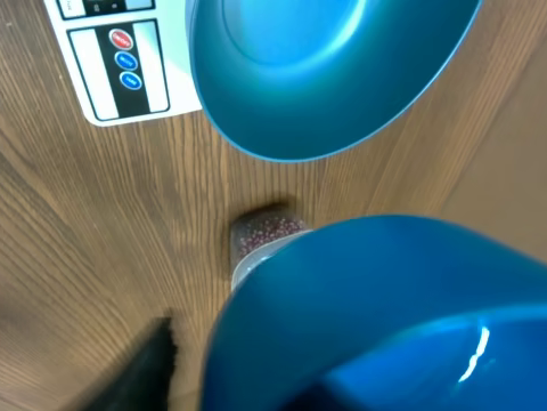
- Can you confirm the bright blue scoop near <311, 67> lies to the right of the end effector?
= Yes
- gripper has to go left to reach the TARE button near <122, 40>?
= Yes
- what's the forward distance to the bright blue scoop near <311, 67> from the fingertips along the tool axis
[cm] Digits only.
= 21.5
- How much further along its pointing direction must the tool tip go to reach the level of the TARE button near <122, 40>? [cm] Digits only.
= 18.7
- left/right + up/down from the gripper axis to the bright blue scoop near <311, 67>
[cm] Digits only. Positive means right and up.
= [6.4, 4.4]
